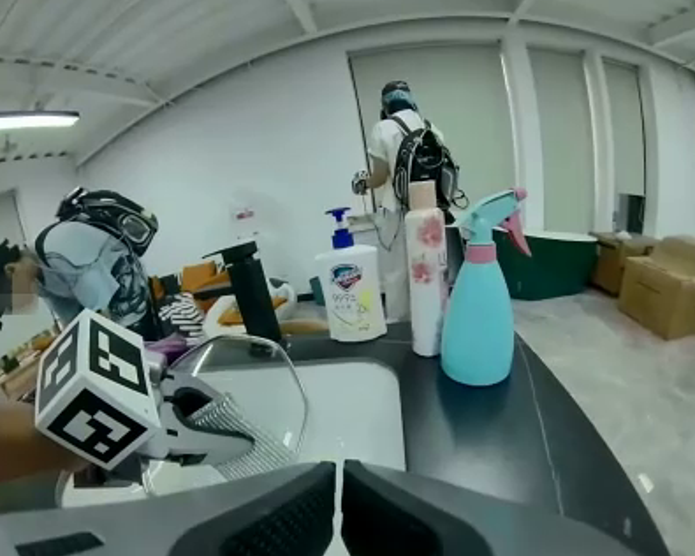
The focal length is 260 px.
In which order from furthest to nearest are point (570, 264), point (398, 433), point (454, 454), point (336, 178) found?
point (336, 178), point (570, 264), point (398, 433), point (454, 454)

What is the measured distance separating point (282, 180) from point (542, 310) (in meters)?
2.747

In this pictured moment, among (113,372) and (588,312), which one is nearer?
(113,372)

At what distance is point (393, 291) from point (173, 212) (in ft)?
9.339

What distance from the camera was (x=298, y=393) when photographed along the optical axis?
1.145 ft

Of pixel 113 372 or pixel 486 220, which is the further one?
pixel 486 220

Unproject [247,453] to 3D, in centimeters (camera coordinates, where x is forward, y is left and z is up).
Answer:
(23.1, 10.8, -18.1)

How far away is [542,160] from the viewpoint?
7.757 ft

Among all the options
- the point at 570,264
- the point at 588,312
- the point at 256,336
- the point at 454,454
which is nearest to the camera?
the point at 454,454

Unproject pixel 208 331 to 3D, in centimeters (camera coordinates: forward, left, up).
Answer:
(219.2, 125.2, -44.6)

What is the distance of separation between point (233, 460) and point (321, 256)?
11.56 inches

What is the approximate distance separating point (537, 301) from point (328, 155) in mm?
2411

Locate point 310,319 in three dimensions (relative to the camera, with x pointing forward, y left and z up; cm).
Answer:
(258.3, 36.5, -40.2)

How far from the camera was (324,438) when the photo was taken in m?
0.268

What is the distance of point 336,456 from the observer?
9.37 inches

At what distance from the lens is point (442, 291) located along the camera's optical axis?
0.318m

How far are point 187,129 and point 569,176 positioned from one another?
416.4cm

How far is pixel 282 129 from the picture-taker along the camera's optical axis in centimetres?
263.4

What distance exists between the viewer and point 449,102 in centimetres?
247.2

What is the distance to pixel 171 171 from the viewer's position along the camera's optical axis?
2847mm

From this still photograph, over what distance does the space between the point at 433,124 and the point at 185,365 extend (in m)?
2.971

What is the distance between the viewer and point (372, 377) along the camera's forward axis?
1.116ft

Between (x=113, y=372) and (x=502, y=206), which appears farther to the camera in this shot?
(x=502, y=206)
